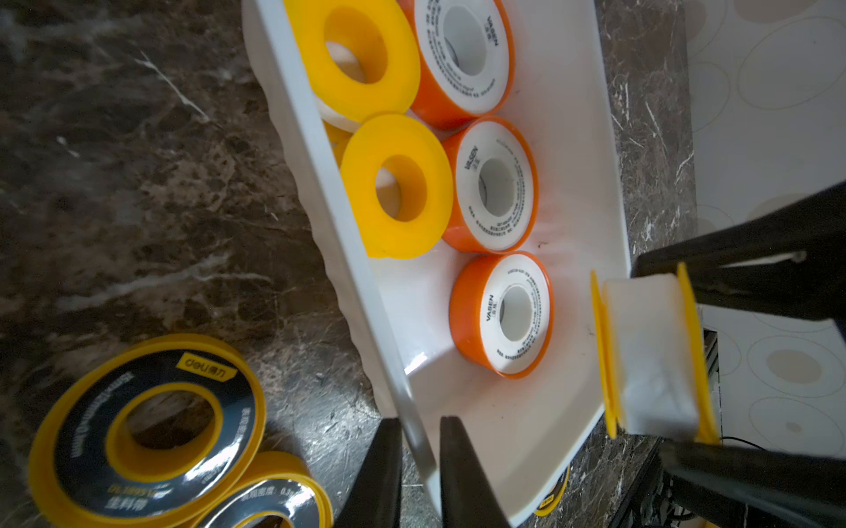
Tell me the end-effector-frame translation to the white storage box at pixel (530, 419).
Right by 0.058 m, down by 0.051 m and forward by 0.043 m.
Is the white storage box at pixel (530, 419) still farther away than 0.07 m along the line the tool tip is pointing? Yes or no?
No.
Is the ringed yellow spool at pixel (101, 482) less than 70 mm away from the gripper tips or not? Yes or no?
No.
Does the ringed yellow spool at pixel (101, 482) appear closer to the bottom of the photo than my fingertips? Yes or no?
Yes.
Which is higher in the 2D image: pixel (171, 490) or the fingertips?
The fingertips.
